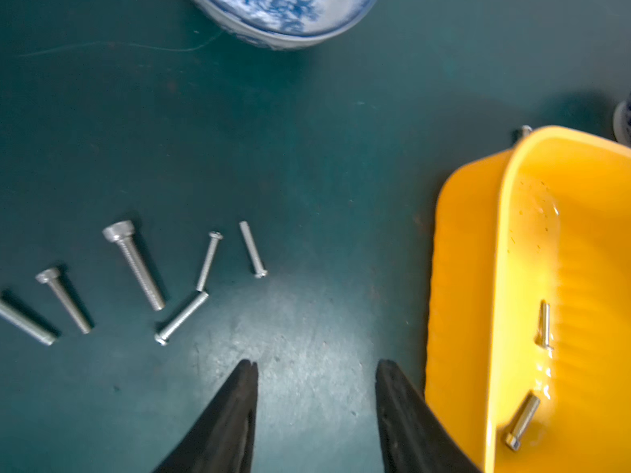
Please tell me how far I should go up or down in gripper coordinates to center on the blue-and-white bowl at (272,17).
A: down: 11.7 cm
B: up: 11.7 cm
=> B
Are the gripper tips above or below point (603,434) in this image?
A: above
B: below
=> A
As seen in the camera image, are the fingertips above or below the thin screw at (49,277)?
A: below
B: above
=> A
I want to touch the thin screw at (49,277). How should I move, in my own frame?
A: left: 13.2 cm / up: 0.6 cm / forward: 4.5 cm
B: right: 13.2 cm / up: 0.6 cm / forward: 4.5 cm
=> A
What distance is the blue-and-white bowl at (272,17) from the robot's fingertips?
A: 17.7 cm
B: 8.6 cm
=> A
